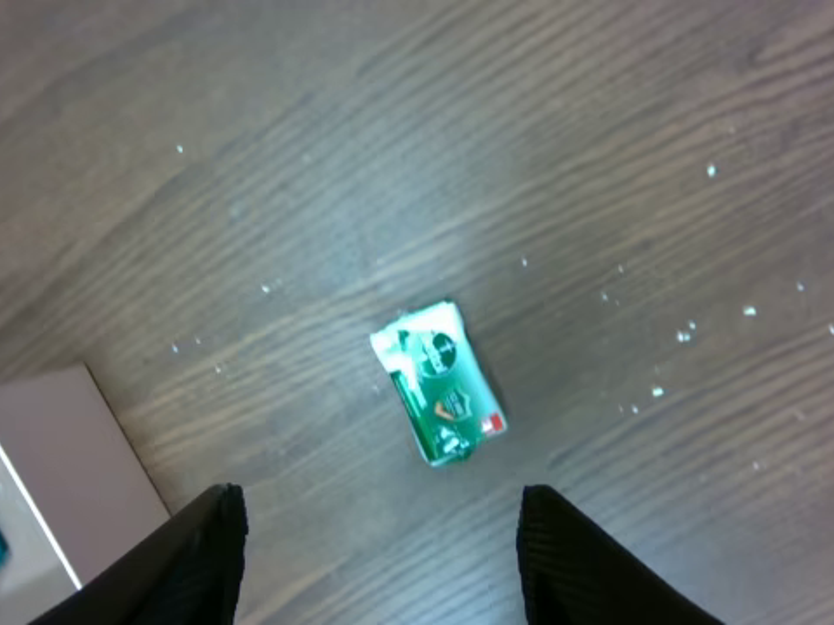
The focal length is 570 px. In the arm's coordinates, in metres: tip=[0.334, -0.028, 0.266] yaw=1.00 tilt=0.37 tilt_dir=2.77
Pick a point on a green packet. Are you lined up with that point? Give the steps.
Green packet: pixel (421, 346)
Where the gripper would land: (406, 343)
Gap right in the image ≈ 0.009 m
Gap up in the image ≈ -0.001 m
Image right, in the arm's axes = (cos(yaw), sin(yaw)) = (cos(1.00), sin(1.00)) = (0.540, 0.841)
Image up, in the arm's axes = (-sin(yaw), cos(yaw)) = (-0.841, 0.540)
Move = gap right × image right + gap up × image up = 0.009 × (0.540, 0.841) + (-0.001) × (-0.841, 0.540) = (0.006, 0.007) m
Goal = tip + move = (0.334, -0.028) + (0.006, 0.007) = (0.340, -0.021) m
Length of the move = √(0.006² + 0.007²) = 0.009 m
Lined up (within 0.02 m)? 0.009 < 0.02, so yes
